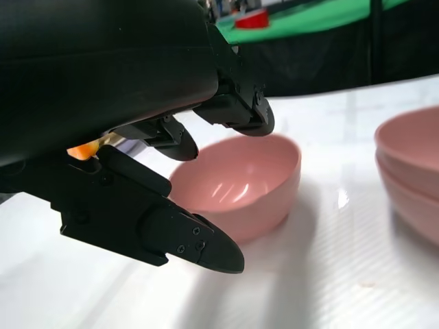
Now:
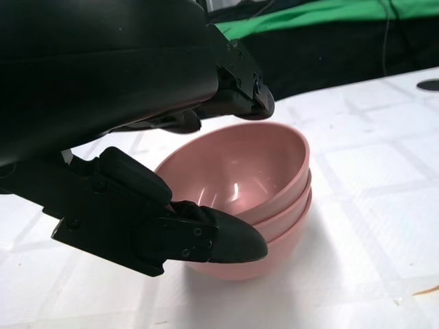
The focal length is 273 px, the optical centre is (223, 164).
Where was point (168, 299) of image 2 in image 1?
[372, 265]
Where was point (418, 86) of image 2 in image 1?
out of view
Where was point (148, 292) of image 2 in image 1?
[344, 252]
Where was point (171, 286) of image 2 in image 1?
[373, 253]
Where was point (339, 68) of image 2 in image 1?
out of view
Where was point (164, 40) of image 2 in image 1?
on the gripper
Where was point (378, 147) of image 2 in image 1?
out of view
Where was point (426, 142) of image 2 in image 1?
out of view
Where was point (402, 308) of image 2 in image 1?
out of view
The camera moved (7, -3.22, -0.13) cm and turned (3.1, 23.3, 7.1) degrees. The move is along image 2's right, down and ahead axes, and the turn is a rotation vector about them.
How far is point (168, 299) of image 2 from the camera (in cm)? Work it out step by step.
In image 1: (372, 265)
Lens distortion: small
Corrected for the turn = (372, 265) rotated by (-3.1, -23.3, -7.1) degrees = (261, 257)
Parallax in x = 261 - 168 = 93 px
Pixels from centre = 261 - 223 = 38 px
Depth = (focal length * move right - pixels from centre * move ahead) / parallax = (273 * 7 - 38 * (-0.13)) / 93 = (1911 - (-4.94)) / 93 = 1915.94 / 93 = 20.6 cm
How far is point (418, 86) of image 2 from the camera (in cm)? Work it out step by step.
In image 1: out of view, so can't triangulate
Depth ≈ 44.1 cm
